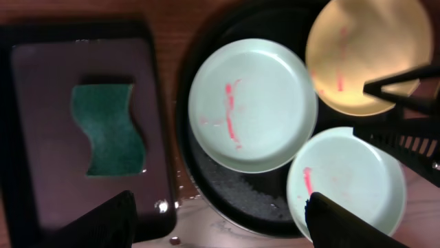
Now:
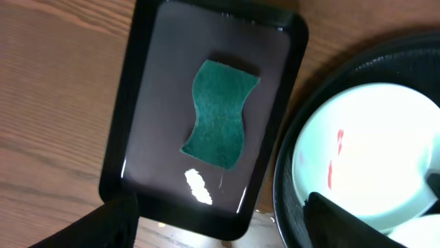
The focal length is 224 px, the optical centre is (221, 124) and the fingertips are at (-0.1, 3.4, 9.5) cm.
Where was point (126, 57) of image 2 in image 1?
out of view
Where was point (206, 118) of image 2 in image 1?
[98, 137]
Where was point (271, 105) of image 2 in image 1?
[156, 102]
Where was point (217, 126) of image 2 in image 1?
[110, 140]
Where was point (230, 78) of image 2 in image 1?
[103, 94]
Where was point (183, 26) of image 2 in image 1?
[43, 65]
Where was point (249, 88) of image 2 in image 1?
[125, 96]
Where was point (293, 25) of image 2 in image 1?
[139, 29]
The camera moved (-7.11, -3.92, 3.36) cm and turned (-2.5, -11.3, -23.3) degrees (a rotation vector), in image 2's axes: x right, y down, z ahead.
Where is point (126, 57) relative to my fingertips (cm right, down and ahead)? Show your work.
Match in image 1: out of view, so can't triangulate
Depth ≈ 24.3 cm
Right of the camera = (x − centre x) × depth ÷ focal length = (126 − 221) × 24.3 ÷ 224 = -10.3 cm
Down from the camera = (y − centre y) × depth ÷ focal length = (57 − 124) × 24.3 ÷ 224 = -7.3 cm
Offset = (right, down, depth) − fingertips = (-10.3, -7.3, 24.3) − (-0.1, 3.4, 9.5) = (-10.2, -10.7, 14.8) cm
Is that point where the fingertips would close? no
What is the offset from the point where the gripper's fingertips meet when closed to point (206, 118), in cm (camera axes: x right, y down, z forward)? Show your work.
Match in image 1: (98, 137)
Lens distortion: small
With the camera's turn undone = (98, 137) rotated by (2.5, 11.3, 23.3) degrees = (155, 89)
Shift in x = 155 − 206 = -51 px
Pixels from centre = 155 − 221 = -66 px
Depth = (focal length × move right − pixels from centre × move ahead) ÷ shift = (224 × (-7.11) − (-66) × 3.36) ÷ (-51) = (-1592.64 − (-221.76)) ÷ (-51) = -1370.88 ÷ (-51) = 26.9 cm
Right of the camera = (x − centre x) × depth ÷ focal length = (206 − 221) × 26.9 ÷ 224 = -1.8 cm
Down from the camera = (y − centre y) × depth ÷ focal length = (118 − 124) × 26.9 ÷ 224 = -0.7 cm
Offset = (right, down, depth) − fingertips = (-1.8, -0.7, 26.9) − (-0.1, 3.4, 9.5) = (-1.7, -4.1, 17.4) cm
Is that point where the fingertips would close? no
